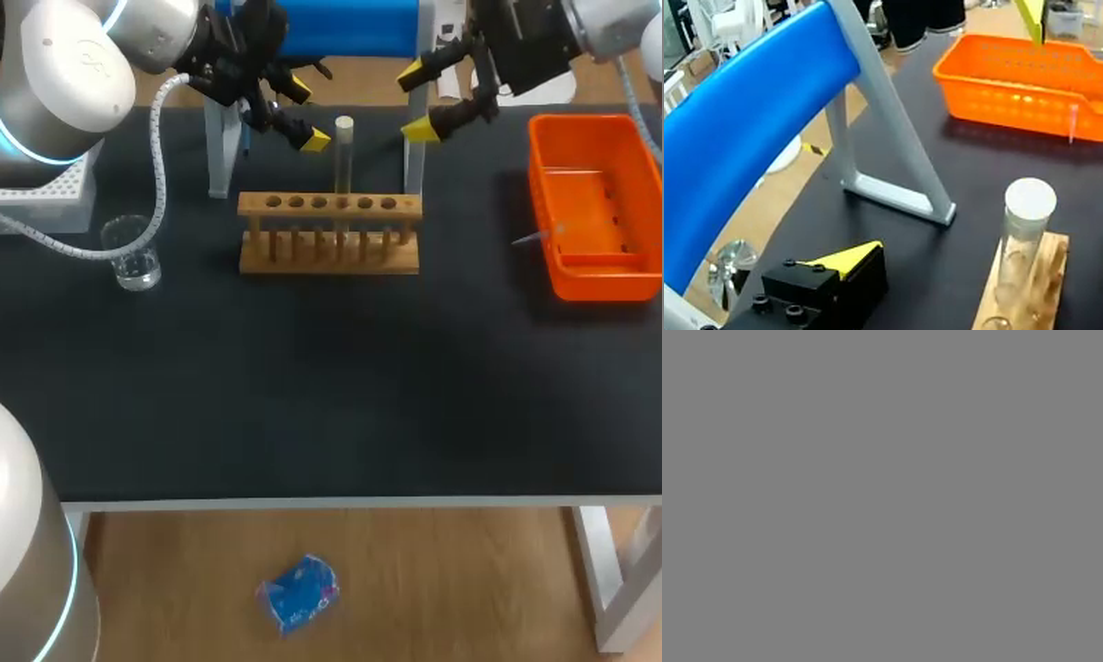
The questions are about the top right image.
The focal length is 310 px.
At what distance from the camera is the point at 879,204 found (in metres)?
0.415

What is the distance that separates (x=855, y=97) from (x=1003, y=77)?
160.2 cm

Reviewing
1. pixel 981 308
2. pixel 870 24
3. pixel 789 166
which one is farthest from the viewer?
pixel 870 24

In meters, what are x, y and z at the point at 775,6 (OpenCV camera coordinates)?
(-1.496, -1.823, 3.325)

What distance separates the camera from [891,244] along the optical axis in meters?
0.369

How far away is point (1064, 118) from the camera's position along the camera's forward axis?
370 millimetres

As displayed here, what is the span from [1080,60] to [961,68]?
8.29 inches

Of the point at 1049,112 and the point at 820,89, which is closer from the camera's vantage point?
the point at 820,89

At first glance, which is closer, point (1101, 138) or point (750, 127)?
point (750, 127)

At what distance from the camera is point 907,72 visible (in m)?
0.622

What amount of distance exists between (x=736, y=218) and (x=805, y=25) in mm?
1643

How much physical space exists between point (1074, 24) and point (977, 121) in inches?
86.63

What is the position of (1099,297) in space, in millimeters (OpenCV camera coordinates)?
(210, 150, 245)

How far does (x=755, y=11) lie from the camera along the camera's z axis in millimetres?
1232

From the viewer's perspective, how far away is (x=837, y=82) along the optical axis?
0.240m

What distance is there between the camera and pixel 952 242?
0.349 m

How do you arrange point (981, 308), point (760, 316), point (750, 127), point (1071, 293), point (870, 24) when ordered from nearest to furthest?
point (760, 316), point (750, 127), point (981, 308), point (1071, 293), point (870, 24)

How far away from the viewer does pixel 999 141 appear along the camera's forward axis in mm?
432

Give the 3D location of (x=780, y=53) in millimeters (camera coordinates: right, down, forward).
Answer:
(-77, -73, 200)

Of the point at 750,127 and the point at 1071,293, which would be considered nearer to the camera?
the point at 750,127

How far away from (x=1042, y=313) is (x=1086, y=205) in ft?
0.513

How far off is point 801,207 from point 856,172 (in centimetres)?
10.3

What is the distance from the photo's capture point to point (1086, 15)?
2201mm
